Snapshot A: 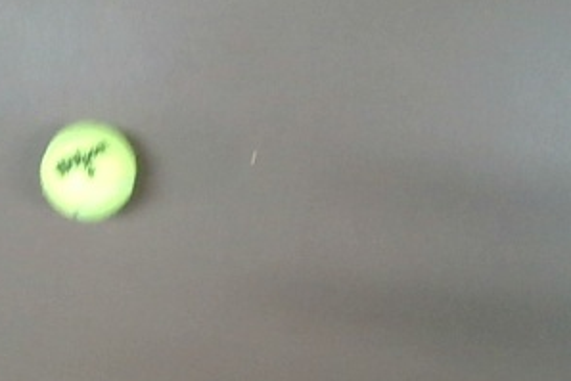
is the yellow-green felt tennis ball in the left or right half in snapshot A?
left
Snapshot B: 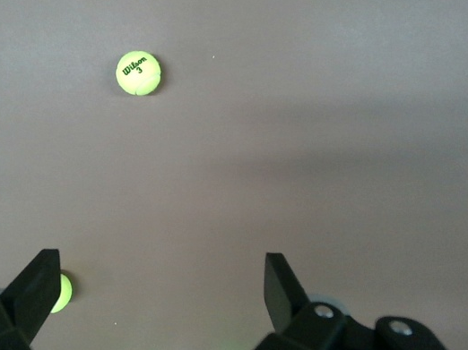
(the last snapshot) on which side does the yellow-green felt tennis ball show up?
left
